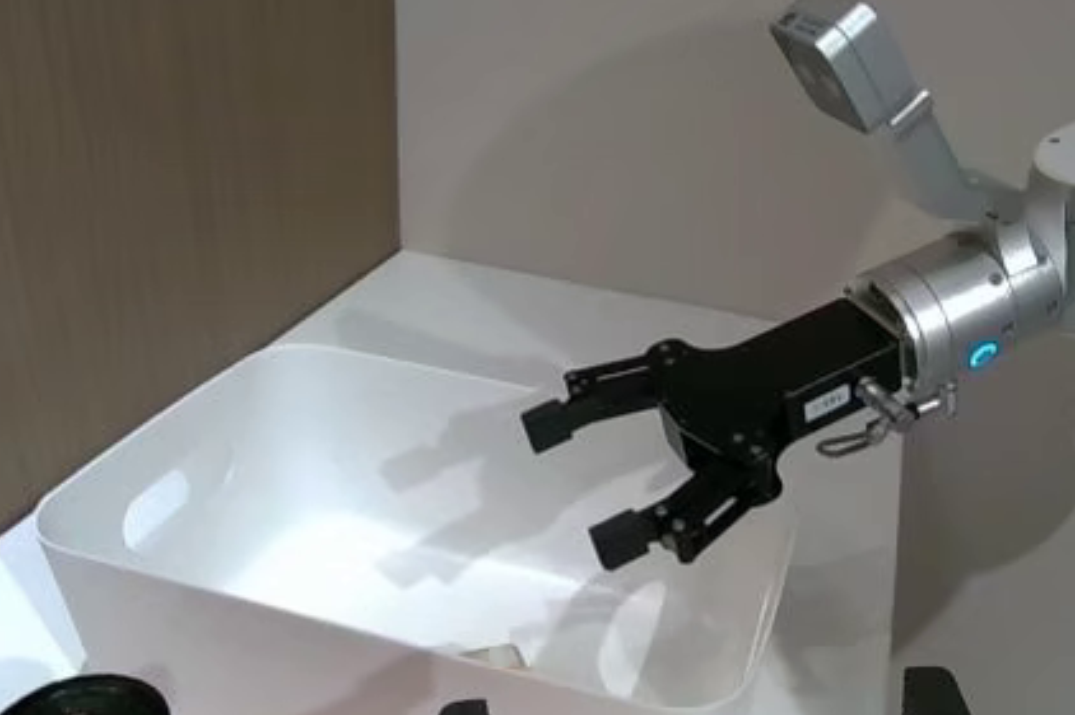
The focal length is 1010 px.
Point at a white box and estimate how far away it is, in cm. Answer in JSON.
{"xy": [337, 522], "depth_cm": 57.8}
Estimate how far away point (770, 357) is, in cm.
41.4
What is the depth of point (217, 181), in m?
0.68
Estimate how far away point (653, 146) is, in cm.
86.1
